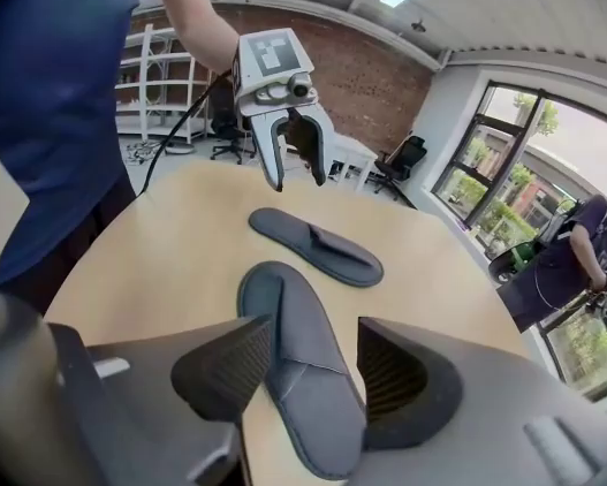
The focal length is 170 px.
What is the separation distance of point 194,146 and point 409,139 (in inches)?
142.50

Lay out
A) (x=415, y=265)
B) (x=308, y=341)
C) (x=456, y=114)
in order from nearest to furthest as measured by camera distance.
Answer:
(x=308, y=341) → (x=415, y=265) → (x=456, y=114)

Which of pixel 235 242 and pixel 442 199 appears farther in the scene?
pixel 442 199

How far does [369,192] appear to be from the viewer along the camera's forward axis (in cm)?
253.4

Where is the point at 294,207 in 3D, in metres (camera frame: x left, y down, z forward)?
(0.022, -0.081, 0.391)

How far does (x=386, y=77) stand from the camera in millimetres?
2008

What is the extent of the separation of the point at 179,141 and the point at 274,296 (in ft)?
10.869

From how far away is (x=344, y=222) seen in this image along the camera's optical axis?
0.402 m

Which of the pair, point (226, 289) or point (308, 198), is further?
point (308, 198)

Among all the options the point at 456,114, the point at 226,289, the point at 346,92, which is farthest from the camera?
the point at 346,92

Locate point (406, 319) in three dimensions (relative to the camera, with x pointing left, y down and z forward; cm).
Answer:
(-16.9, 13.1, 24.7)

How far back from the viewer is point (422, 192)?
2.370 metres

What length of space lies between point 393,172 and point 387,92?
4.988 feet

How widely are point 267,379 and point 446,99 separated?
3758 millimetres

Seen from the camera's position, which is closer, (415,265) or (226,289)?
(226,289)

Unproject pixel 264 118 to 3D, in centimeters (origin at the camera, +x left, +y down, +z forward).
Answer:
(4.8, -14.4, 17.0)

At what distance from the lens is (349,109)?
2.495 m

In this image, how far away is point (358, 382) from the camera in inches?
6.64

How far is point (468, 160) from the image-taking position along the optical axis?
174.0 centimetres

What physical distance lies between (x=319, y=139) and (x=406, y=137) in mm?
3813

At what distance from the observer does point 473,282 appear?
1.206ft

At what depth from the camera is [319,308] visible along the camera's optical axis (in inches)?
8.33

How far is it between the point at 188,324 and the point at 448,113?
11.727 ft
